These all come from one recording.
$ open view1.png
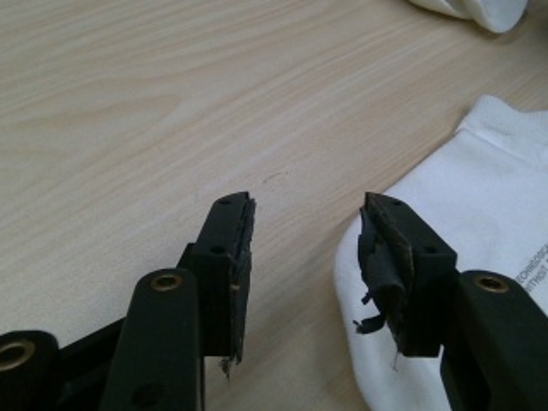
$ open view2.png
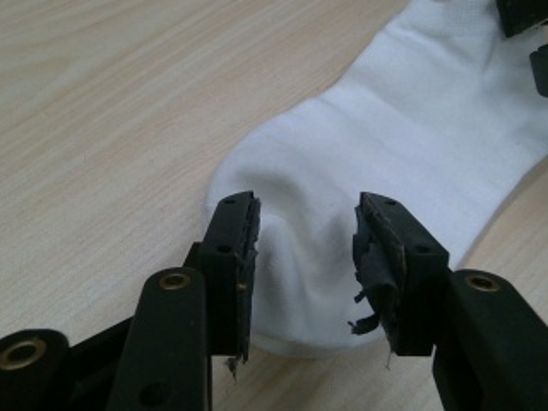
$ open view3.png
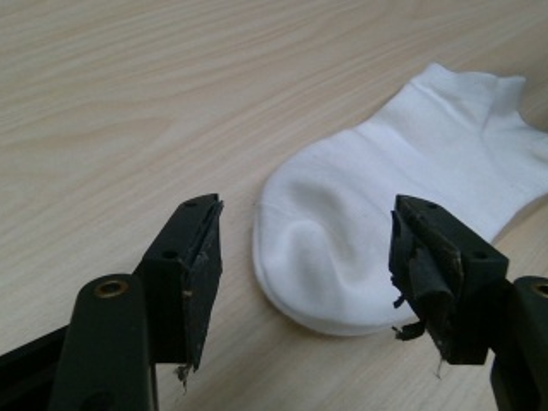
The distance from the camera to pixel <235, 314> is 0.131 m.
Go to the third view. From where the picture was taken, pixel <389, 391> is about 0.125 m away.
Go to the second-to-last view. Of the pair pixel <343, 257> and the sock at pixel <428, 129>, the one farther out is the sock at pixel <428, 129>.
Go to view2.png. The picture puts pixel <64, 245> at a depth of 0.126 m.
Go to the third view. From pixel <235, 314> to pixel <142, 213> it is 0.054 m.
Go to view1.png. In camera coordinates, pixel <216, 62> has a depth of 0.188 m.
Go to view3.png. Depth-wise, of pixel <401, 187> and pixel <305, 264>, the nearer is pixel <305, 264>.
